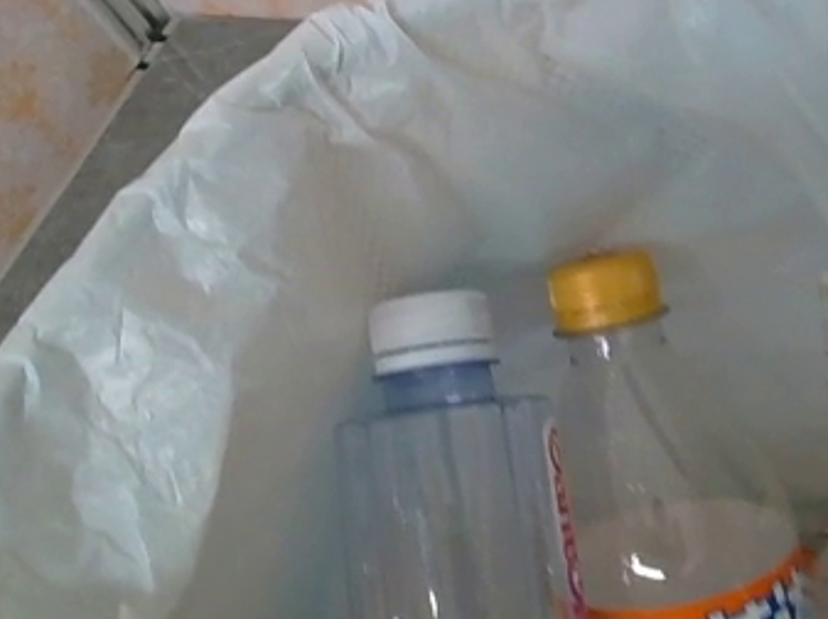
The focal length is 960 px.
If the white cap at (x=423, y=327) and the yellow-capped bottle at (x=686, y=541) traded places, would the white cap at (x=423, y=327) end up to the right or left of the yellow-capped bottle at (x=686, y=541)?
Right

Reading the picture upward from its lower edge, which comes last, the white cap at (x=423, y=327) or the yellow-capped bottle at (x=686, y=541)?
The white cap

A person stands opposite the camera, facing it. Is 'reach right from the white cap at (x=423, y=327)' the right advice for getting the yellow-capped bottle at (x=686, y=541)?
No

